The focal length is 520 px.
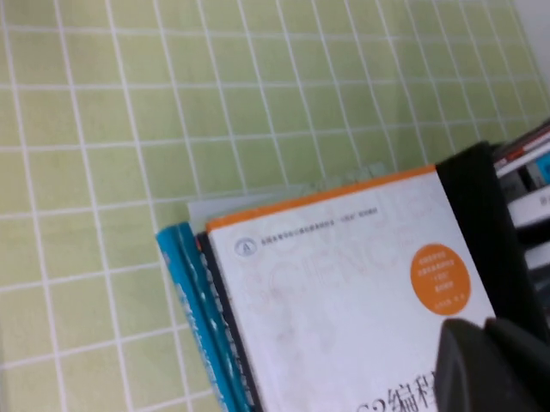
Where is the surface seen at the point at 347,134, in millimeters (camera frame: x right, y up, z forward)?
(76, 75, 498)

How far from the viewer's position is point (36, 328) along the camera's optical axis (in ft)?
1.168

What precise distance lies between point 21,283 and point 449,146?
41.7 cm

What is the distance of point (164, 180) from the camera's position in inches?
16.48

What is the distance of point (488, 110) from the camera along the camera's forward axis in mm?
576

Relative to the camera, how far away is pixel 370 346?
33.5cm

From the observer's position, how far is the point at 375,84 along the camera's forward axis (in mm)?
530

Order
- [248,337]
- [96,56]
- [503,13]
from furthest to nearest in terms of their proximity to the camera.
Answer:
[503,13] > [96,56] > [248,337]

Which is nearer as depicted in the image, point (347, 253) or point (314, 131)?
point (347, 253)

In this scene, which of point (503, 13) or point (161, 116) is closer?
point (161, 116)

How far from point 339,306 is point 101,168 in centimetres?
21.0

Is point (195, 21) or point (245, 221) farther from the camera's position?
point (195, 21)

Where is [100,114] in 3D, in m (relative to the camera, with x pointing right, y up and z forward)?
(-0.133, 0.078, 0.417)

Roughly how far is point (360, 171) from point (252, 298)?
216 mm

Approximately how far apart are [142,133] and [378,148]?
226 mm

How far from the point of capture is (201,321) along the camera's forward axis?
13.78 inches

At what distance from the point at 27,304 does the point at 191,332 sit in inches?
4.52

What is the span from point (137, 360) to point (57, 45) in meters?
0.257

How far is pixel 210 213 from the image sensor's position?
1.369 ft

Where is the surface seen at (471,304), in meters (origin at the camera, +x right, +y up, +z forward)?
(0.144, -0.066, 0.372)

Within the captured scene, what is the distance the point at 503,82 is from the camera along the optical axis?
598mm

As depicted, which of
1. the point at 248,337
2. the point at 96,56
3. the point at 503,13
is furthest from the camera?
the point at 503,13

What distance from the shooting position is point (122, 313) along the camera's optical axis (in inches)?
14.89
